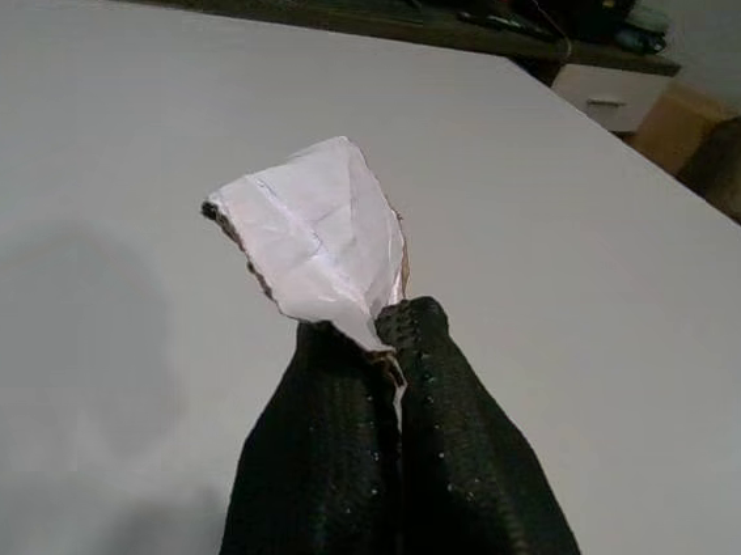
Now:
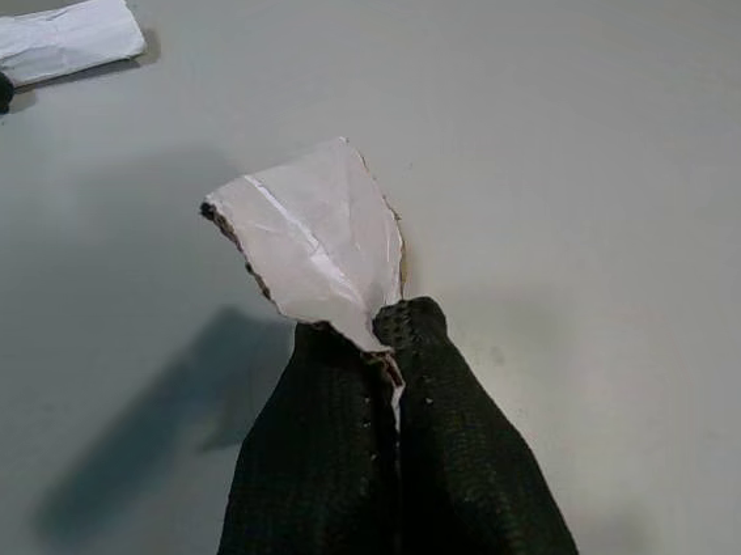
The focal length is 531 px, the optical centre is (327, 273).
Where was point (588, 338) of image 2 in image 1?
hidden
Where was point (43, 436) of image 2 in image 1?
out of view
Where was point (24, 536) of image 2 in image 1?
out of view
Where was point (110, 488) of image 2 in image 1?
out of view
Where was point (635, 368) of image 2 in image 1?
hidden
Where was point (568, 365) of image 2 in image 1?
hidden
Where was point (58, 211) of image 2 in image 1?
out of view
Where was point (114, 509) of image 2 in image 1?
out of view
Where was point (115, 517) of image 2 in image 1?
out of view
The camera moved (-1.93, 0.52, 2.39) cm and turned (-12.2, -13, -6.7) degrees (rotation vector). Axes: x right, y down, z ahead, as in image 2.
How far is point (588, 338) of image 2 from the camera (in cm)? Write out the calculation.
Match in image 1: hidden, so can't triangulate
Depth ≈ 15.3 cm
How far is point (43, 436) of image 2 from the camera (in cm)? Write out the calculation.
Match in image 1: out of view, so can't triangulate
Depth ≈ 12.6 cm
